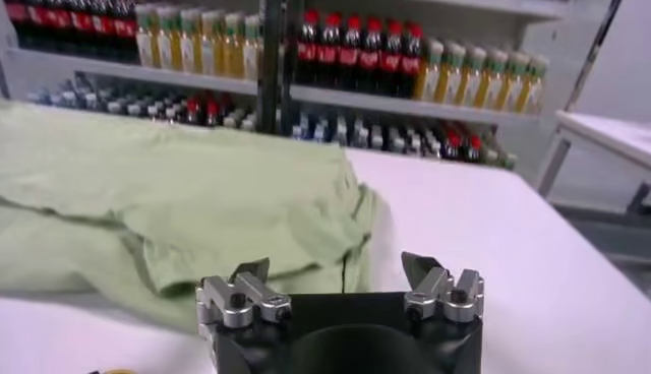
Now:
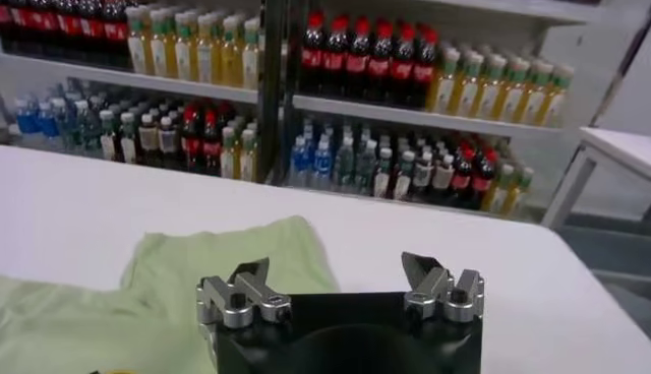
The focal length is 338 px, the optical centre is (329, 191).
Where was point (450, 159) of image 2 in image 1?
[437, 146]
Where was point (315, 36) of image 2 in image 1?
[310, 31]
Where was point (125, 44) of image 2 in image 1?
[133, 39]
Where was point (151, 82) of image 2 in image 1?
[156, 75]
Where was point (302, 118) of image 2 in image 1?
[299, 111]
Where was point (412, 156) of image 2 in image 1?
[402, 143]
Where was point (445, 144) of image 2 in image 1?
[432, 133]
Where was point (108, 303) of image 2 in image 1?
[144, 202]
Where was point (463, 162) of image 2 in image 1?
[450, 148]
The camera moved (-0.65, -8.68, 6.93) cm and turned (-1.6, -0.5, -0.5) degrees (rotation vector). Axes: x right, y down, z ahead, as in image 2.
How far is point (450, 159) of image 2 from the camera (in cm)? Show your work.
In image 1: (437, 146)
Lens distortion: small
Without the rotation = (437, 146) rotated by (1.6, 0.5, 0.5) degrees = (441, 137)
Shift in y = 137 - 159 = -22 px
Pixels from centre = 137 - 191 = -54 px
Depth = (focal length · move down - pixels from centre · move ahead) / shift = (338 · (-8.68) - (-54) · 6.93) / (-22) = (-2933.84 - (-374.22)) / (-22) = -2559.62 / (-22) = 116.3 cm
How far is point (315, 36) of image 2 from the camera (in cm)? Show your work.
In image 1: (310, 31)
Lens distortion: small
Without the rotation = (310, 31) rotated by (1.6, 0.5, 0.5) degrees = (314, 19)
Shift in y = 19 - 36 = -17 px
Pixels from centre = 19 - 191 = -172 px
Depth = (focal length · move down - pixels from centre · move ahead) / shift = (338 · (-8.68) - (-172) · 6.93) / (-17) = (-2933.84 - (-1191.96)) / (-17) = -1741.88 / (-17) = 102.5 cm
